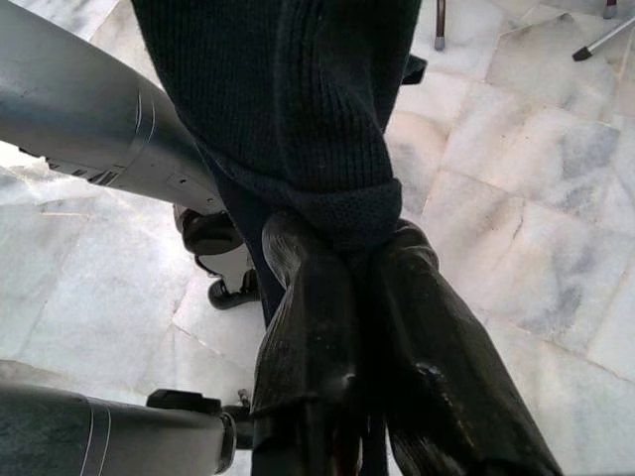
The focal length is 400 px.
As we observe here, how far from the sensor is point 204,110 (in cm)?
9.2

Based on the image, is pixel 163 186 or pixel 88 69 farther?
pixel 163 186

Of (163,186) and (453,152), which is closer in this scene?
(163,186)

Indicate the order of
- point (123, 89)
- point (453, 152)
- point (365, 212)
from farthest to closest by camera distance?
1. point (453, 152)
2. point (123, 89)
3. point (365, 212)

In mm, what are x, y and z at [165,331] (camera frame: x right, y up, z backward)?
(-298, -186, -767)

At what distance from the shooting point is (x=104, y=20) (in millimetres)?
1072

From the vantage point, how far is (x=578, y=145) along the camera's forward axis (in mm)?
892

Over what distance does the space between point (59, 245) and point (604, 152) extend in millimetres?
1210

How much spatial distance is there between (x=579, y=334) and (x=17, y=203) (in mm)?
1204

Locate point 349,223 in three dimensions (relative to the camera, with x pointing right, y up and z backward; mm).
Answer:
(6, 2, -75)

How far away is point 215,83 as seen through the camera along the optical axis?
87 millimetres

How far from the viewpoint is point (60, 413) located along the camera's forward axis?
0.224 metres

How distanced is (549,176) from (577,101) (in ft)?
0.721

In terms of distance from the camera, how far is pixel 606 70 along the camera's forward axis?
3.134 feet

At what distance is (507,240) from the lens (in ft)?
2.701

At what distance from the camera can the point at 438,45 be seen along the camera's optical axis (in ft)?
3.293

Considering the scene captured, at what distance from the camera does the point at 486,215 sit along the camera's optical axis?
844 millimetres

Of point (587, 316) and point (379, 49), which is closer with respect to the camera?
point (379, 49)

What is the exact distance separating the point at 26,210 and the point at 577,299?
3.848 ft

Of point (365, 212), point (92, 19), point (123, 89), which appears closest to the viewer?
point (365, 212)

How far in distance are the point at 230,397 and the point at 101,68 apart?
61.3cm

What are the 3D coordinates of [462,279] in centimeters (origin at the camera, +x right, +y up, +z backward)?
(29.0, -8.8, -80.6)

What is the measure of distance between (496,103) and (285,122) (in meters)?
1.006
